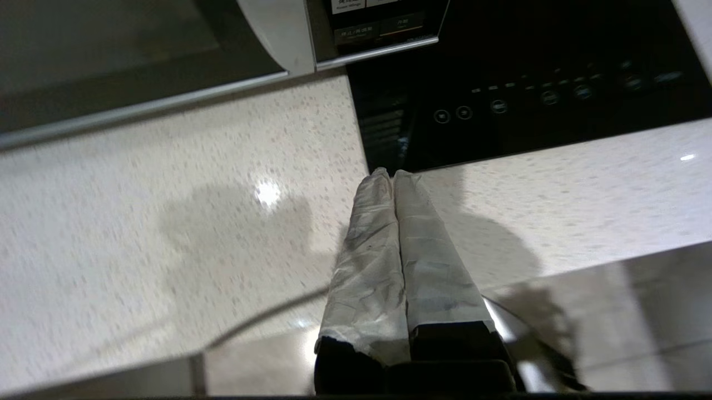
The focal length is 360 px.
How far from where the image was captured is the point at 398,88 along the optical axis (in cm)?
30.7

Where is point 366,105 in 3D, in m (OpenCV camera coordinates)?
(0.008, -0.082, 0.300)

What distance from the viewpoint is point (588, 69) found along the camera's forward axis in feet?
1.053

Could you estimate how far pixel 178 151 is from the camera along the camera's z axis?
11.07 inches

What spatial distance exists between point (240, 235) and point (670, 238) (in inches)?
13.10

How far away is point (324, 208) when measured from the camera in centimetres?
27.6

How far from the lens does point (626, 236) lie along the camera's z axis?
0.919ft

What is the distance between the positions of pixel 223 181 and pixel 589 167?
0.967ft

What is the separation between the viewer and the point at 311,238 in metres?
0.270

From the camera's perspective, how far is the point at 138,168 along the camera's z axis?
0.907 feet

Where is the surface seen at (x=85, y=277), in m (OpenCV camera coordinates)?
(-0.195, 0.053, 0.256)

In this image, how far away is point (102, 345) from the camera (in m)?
0.247

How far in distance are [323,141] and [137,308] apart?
18.1 centimetres

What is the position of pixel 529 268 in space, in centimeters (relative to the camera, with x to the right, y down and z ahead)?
(12.9, 4.8, 27.1)

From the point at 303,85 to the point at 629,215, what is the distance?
0.282 metres

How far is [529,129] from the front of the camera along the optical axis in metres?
0.301

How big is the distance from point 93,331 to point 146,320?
36 mm

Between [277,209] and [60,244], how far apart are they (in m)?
0.159
